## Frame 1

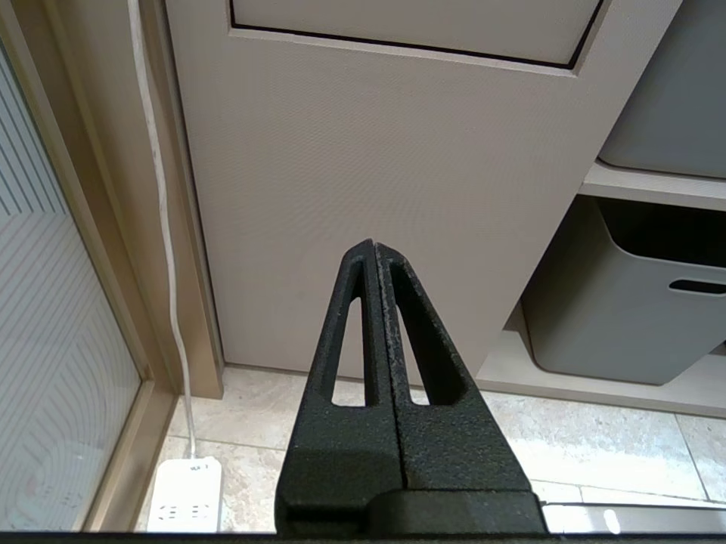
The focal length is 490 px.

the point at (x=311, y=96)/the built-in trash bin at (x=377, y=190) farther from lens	The built-in trash bin at (x=377, y=190).
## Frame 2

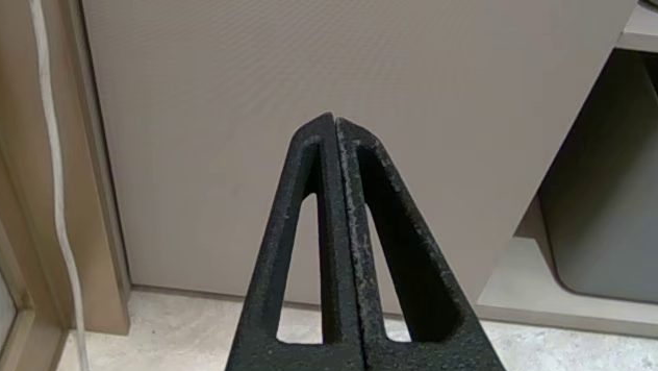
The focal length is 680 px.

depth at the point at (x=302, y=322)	87.1 centimetres.
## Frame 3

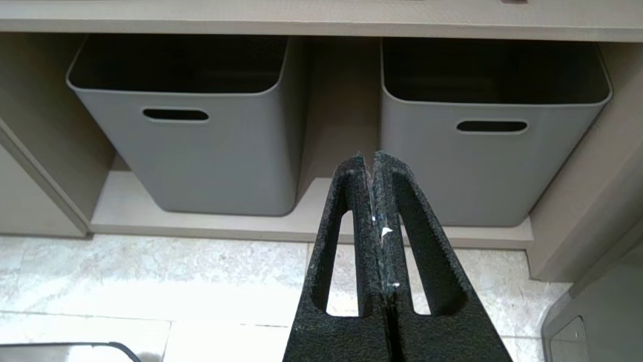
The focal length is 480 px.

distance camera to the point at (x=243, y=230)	80.9 centimetres.
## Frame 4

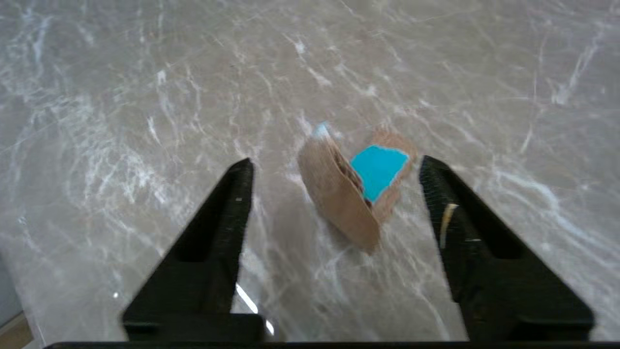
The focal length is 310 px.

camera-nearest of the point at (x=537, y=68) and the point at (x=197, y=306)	The point at (x=197, y=306).
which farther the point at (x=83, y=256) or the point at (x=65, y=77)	The point at (x=65, y=77).
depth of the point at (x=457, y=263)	8.0 centimetres.
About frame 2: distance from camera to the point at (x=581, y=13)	51.2 centimetres.
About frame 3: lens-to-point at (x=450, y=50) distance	81.4 centimetres.
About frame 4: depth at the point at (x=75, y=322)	13.4 centimetres.
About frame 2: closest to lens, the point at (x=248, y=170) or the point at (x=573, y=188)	The point at (x=248, y=170).
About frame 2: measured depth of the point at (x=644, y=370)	86.8 centimetres.
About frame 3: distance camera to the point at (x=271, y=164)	66.9 centimetres.
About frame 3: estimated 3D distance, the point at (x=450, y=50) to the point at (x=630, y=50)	33.8 centimetres.
